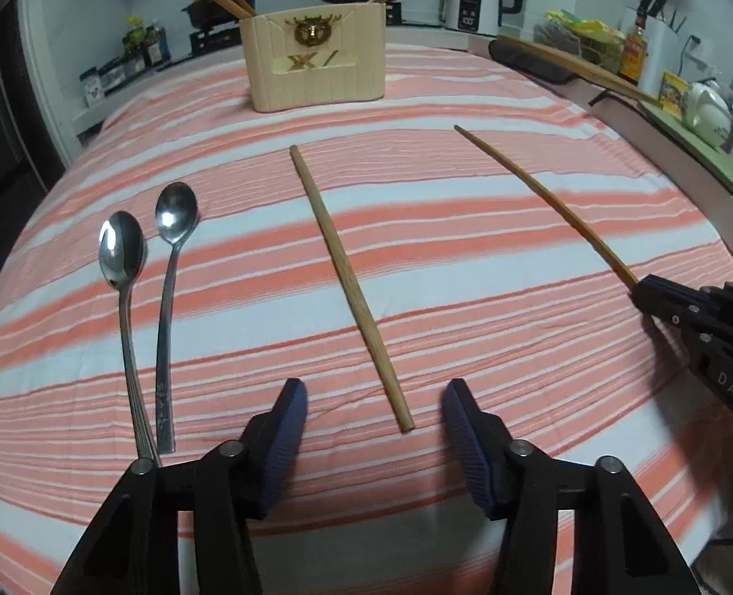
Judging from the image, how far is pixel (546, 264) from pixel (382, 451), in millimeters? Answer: About 136mm, straight-line.
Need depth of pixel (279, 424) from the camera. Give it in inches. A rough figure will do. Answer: Close to 3in.
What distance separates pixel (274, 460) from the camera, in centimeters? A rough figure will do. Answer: Approximately 8cm.
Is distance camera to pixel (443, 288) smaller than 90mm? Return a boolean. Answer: false
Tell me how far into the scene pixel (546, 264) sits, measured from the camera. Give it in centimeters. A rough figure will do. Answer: 16cm from the camera.
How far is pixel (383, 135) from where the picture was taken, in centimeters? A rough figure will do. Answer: Somewhere near 26cm.
